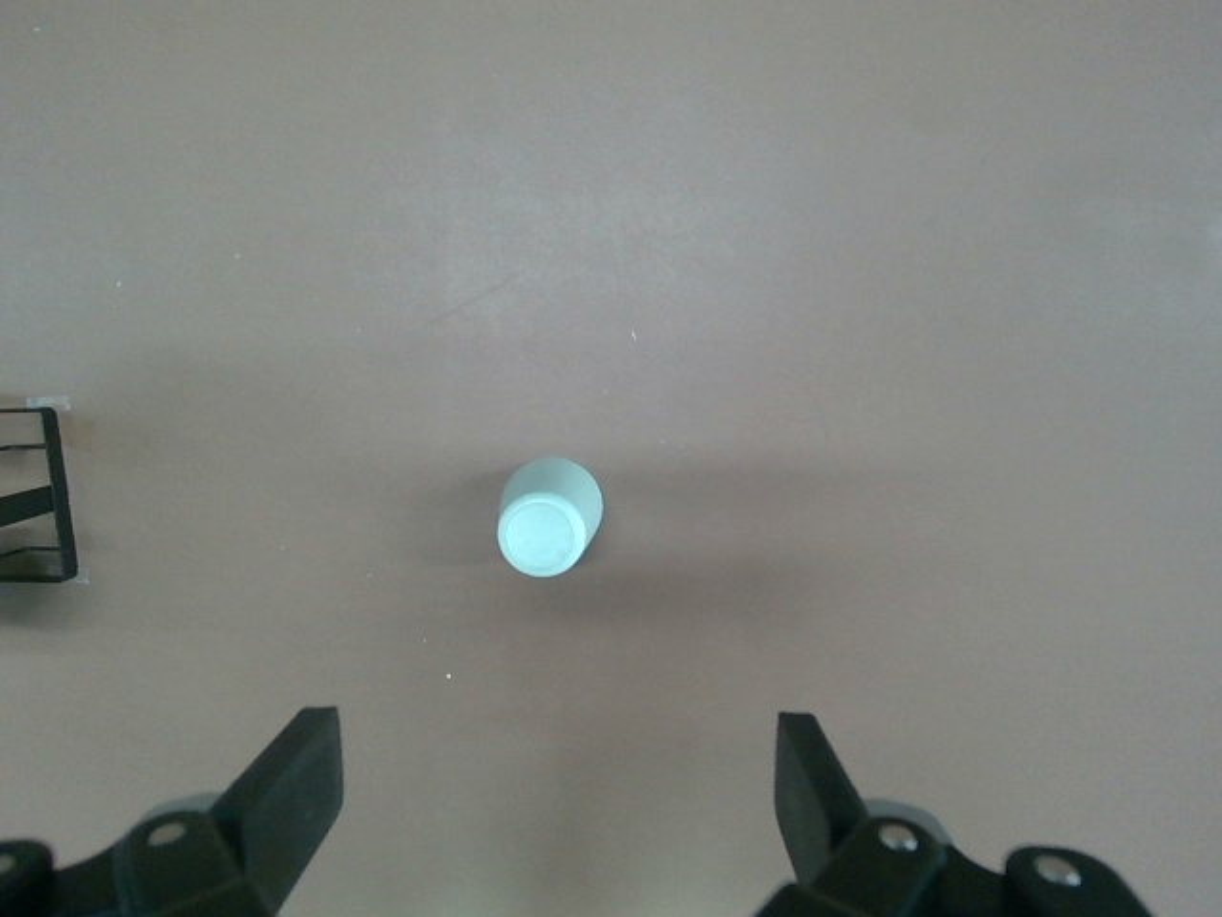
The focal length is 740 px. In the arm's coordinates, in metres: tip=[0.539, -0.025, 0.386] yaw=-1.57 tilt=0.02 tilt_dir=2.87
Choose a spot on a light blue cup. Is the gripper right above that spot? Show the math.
Light blue cup: at (554, 497)
Spot straight below the gripper: (599, 469)
Gap right in the image ≈ -0.026 m
Gap up in the image ≈ -0.005 m
Image right, in the arm's axes = (cos(yaw), sin(yaw)) = (cos(-1.57), sin(-1.57)) = (0.001, -1.000)
Image up, in the arm's axes = (-sin(yaw), cos(yaw)) = (1.000, 0.001)
Move = gap right · image right + gap up · image up = -0.026 · (0.001, -1.000) + (-0.005) · (1.000, 0.001) = (-0.005, 0.026) m
Target = tip + move = (0.539, -0.025) + (-0.005, 0.026) = (0.534, 0.001) m
Length of the move = √((-0.005)² + 0.026²) = 0.026 m
Lined up (within 0.02 m)? 0.026 ≥ 0.02, so no
